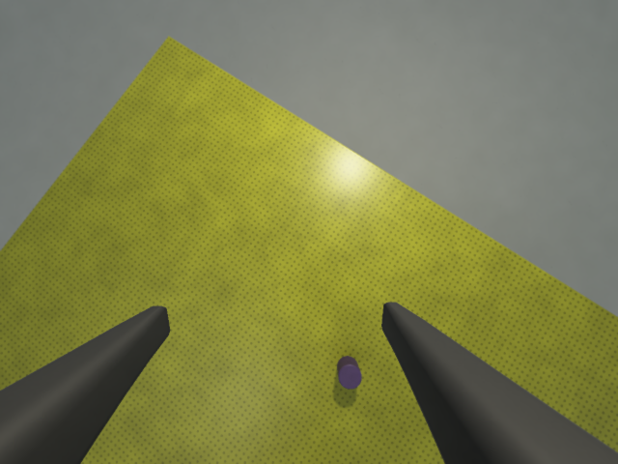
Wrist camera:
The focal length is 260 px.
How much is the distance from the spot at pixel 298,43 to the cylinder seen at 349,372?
The distance separating the spot at pixel 298,43 and the cylinder seen at 349,372 is roughly 133 centimeters.

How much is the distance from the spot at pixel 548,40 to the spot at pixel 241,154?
The distance separating the spot at pixel 548,40 and the spot at pixel 241,154 is roughly 149 centimeters.

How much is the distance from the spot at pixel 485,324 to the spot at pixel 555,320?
The distance separating the spot at pixel 485,324 and the spot at pixel 555,320 is roughly 11 centimeters.

